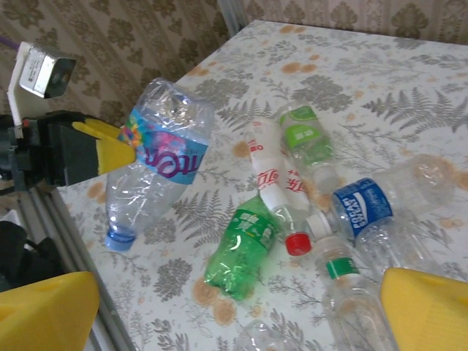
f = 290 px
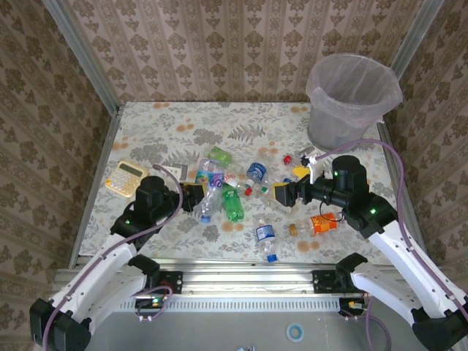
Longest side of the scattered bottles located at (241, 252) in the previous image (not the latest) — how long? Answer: ~11.1 cm
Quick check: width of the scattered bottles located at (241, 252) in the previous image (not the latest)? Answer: ~6.0 cm
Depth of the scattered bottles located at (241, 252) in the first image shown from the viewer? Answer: ~34.6 cm
